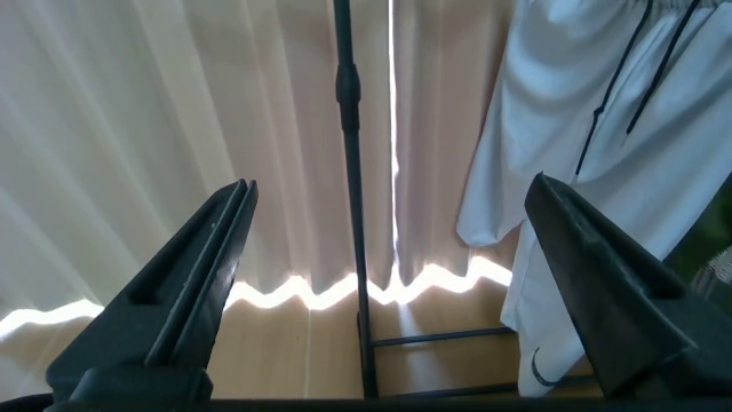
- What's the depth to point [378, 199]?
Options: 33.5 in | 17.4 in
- 33.5 in
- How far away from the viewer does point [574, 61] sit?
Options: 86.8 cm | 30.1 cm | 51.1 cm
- 51.1 cm
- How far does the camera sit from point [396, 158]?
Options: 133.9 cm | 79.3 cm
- 79.3 cm
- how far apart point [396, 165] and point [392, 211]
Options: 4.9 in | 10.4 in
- 4.9 in
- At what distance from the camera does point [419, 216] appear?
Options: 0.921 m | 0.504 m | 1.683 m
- 0.921 m
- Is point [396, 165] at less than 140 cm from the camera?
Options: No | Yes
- Yes
